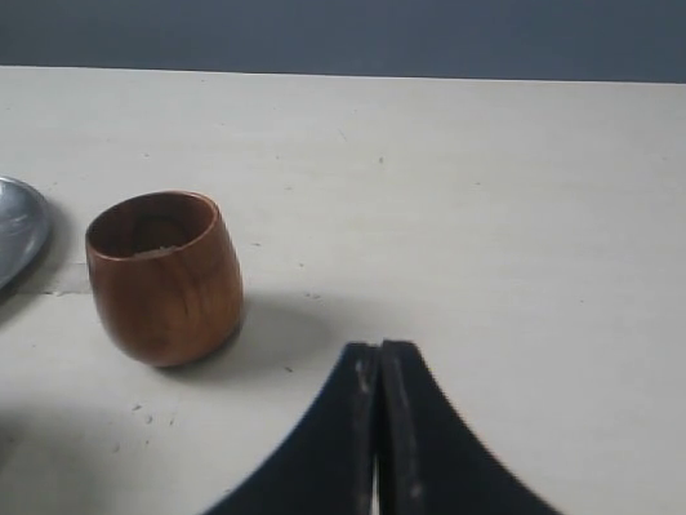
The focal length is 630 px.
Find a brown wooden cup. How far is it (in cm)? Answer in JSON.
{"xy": [164, 270], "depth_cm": 30.5}
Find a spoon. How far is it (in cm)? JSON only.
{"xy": [13, 225], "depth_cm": 46.0}
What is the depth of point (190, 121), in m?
0.606
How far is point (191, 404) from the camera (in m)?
0.331
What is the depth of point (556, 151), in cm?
54.1
